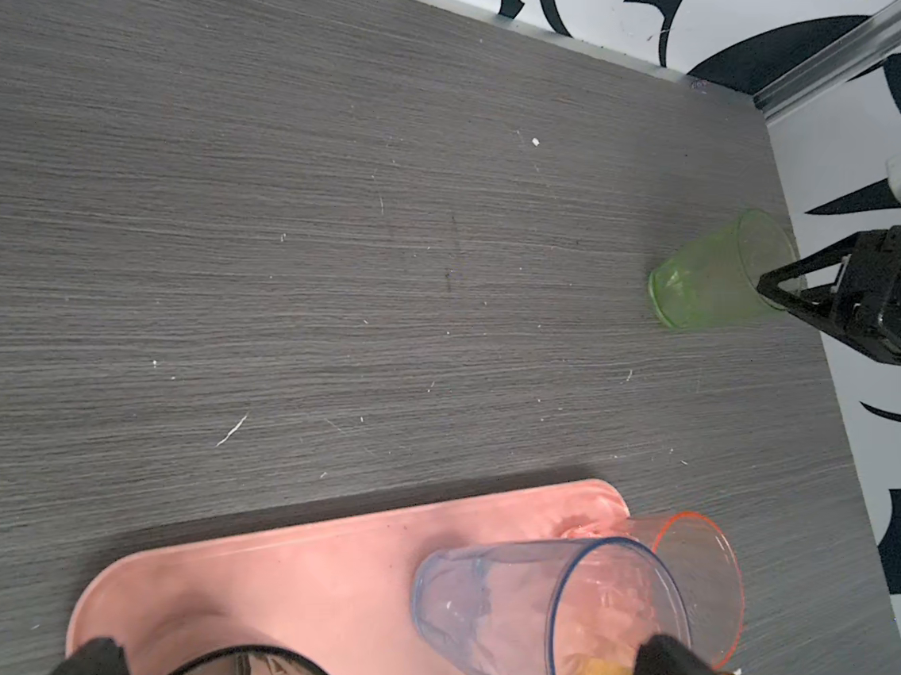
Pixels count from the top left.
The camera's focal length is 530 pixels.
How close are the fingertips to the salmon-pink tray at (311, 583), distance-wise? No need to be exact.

I estimate 0.23 m.

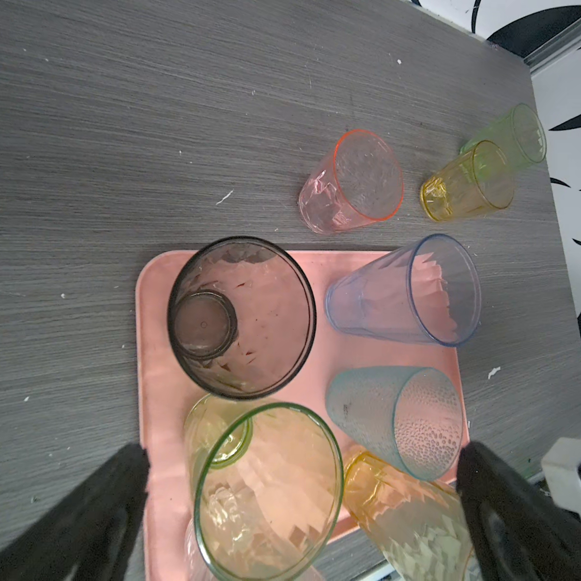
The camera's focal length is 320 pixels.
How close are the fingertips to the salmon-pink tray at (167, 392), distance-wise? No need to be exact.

I estimate 0.22 m.

